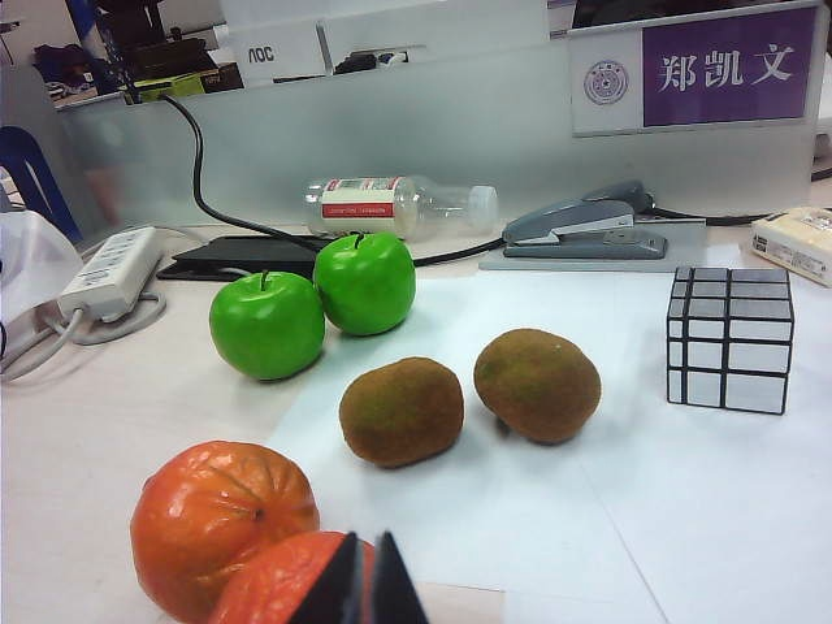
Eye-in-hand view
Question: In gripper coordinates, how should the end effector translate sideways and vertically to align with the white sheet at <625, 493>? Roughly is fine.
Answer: right: 4 in; down: 6 in

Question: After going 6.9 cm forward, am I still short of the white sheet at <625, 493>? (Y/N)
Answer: Y

